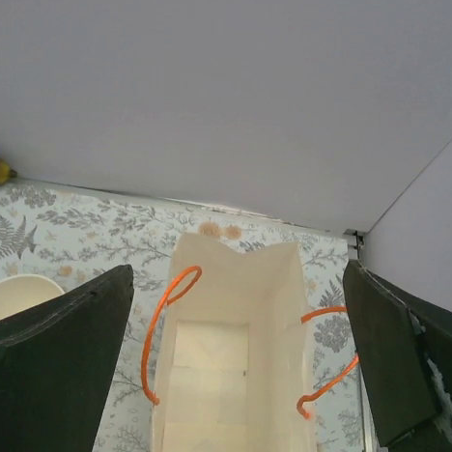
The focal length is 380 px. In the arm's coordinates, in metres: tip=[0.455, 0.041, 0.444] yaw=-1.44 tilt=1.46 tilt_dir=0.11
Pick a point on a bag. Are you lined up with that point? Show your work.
Bag: at (234, 369)
Spot straight below the gripper: (183, 412)
Offset right in the image ≈ 0.067 m
Offset up in the image ≈ 0.059 m
Image right, in the arm's axes = (cos(yaw), sin(yaw)) = (cos(-1.44), sin(-1.44)) = (0.130, -0.991)
Image up, in the arm's axes = (-sin(yaw), cos(yaw)) = (0.991, 0.130)
Move = offset right × image right + offset up × image up = 0.067 × (0.130, -0.991) + 0.059 × (0.991, 0.130) = (0.067, -0.059) m
Goal = tip + move = (0.455, 0.041) + (0.067, -0.059) = (0.522, -0.018) m
Length of the move = √(0.067² + (-0.059)²) = 0.089 m
Lined up (within 0.02 m)? 0.089 ≥ 0.02, so no
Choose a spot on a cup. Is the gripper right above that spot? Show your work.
Cup: at (16, 293)
Spot straight below the gripper: (183, 412)
Offset right in the image ≈ -0.189 m
Offset up in the image ≈ 0.089 m
Image right, in the arm's axes = (cos(yaw), sin(yaw)) = (cos(-1.44), sin(-1.44)) = (0.130, -0.991)
Image up, in the arm's axes = (-sin(yaw), cos(yaw)) = (0.991, 0.130)
Move = offset right × image right + offset up × image up = -0.189 × (0.130, -0.991) + 0.089 × (0.991, 0.130) = (0.064, 0.199) m
Goal = tip + move = (0.455, 0.041) + (0.064, 0.199) = (0.519, 0.240) m
Length of the move = √(0.064² + 0.199²) = 0.209 m
Lined up (within 0.02 m)? 0.209 ≥ 0.02, so no
